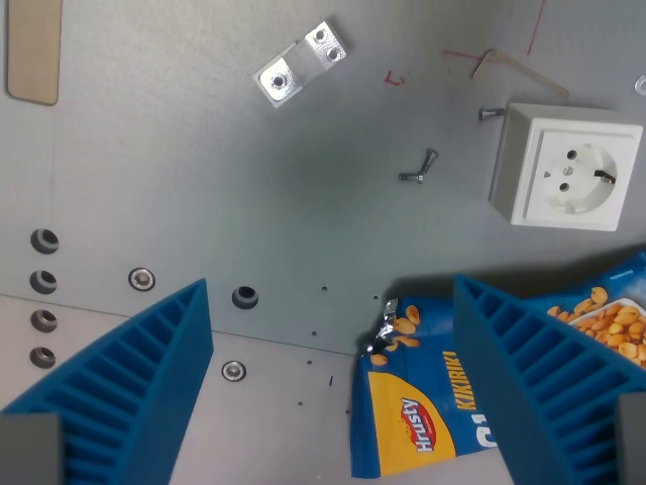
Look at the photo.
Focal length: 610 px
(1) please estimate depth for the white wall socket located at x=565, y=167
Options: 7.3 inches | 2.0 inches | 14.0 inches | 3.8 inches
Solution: 14.0 inches
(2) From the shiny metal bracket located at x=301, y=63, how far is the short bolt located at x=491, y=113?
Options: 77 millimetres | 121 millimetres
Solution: 121 millimetres
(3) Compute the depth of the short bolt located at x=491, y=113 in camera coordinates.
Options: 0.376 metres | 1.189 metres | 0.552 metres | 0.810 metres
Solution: 0.376 metres
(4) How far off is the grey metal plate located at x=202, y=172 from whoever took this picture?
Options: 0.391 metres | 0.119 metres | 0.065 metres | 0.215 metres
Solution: 0.391 metres
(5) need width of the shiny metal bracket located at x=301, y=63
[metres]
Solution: 0.021 metres
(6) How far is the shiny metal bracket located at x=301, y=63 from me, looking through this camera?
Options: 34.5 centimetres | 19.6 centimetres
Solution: 34.5 centimetres
